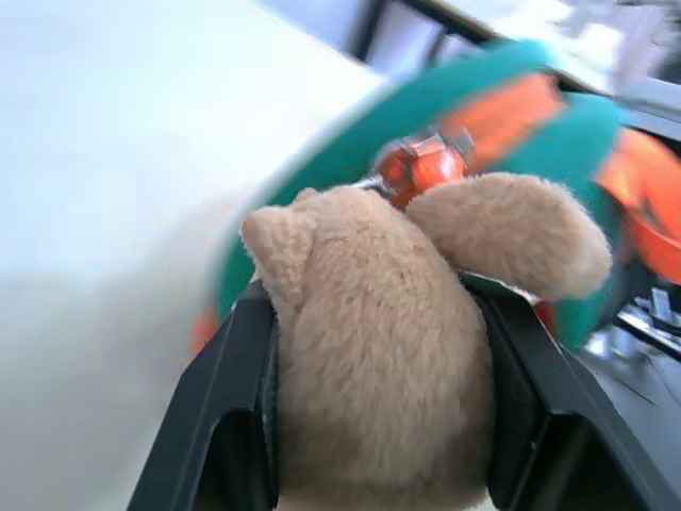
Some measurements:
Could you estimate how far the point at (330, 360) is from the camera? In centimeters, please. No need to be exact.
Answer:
~6 cm
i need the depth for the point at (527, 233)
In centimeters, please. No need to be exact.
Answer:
~7 cm
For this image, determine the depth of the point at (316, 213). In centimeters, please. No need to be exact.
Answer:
~8 cm
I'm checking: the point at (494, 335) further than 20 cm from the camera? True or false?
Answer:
False
